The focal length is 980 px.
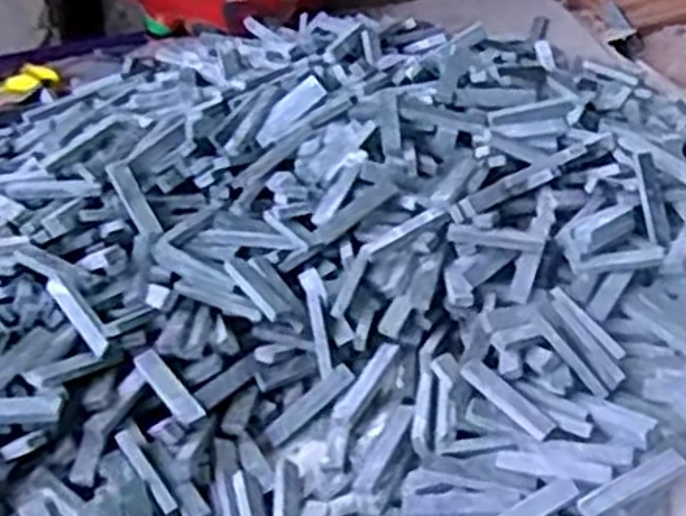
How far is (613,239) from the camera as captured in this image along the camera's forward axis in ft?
2.13

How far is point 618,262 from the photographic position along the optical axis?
0.65m

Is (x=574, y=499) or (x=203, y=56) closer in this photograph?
(x=574, y=499)

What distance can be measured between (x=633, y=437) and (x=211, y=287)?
28.6 cm

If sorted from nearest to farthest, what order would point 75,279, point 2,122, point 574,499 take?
point 574,499
point 75,279
point 2,122

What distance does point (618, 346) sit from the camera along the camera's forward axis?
59.6 cm

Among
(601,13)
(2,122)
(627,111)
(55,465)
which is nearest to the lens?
(55,465)

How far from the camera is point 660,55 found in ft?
3.36

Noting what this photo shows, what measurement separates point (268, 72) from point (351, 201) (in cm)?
15.5

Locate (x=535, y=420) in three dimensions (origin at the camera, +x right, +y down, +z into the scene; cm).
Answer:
(11.3, 9.5, 57.4)

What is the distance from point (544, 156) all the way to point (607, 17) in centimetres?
41.7

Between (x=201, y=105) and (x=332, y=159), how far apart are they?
0.13 m

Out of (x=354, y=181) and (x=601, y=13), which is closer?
(x=354, y=181)

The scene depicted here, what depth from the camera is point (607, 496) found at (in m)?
0.52

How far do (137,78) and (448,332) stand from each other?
38.9 cm

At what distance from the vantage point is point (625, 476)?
0.53m

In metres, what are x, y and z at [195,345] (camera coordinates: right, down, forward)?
(-0.092, 0.054, 0.636)

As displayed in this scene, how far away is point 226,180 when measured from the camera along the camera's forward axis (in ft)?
2.37

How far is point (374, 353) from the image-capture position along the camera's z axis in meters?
0.65

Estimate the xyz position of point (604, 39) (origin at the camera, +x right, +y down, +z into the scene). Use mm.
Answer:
(279, -233, 1012)

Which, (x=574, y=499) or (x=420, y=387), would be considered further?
(x=420, y=387)

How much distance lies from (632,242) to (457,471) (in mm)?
221

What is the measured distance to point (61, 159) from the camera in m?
0.73
